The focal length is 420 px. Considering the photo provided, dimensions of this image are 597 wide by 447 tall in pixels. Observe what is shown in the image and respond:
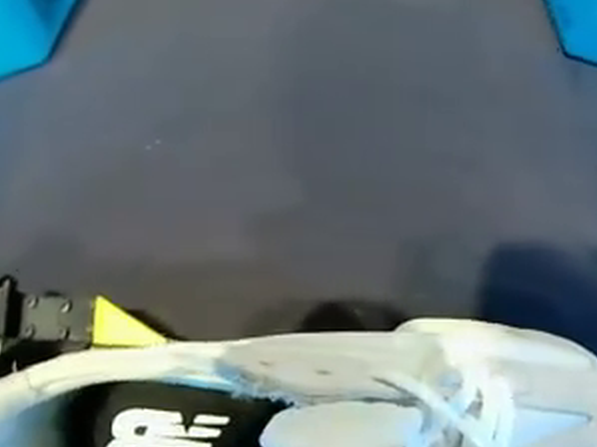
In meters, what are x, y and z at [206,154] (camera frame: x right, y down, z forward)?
(-0.056, -0.042, 0.247)

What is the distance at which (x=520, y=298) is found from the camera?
0.705ft

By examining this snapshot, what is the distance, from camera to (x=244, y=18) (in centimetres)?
28.2

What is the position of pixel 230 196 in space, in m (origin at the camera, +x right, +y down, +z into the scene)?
(-0.039, -0.016, 0.238)

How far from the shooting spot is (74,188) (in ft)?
0.81

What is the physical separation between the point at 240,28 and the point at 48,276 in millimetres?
203

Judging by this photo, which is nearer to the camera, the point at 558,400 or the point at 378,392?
the point at 378,392

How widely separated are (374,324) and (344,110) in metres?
0.13

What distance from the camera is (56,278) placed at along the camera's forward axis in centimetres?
22.8

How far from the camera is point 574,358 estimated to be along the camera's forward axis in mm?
153

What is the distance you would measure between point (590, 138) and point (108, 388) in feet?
1.10

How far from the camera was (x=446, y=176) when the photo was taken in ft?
0.78

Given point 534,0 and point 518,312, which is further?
point 534,0

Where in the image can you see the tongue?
(358,446)

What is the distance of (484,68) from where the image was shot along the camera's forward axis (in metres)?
0.27

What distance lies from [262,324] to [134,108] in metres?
0.17

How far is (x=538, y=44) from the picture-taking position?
0.28 meters

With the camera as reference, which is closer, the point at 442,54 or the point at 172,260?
the point at 172,260
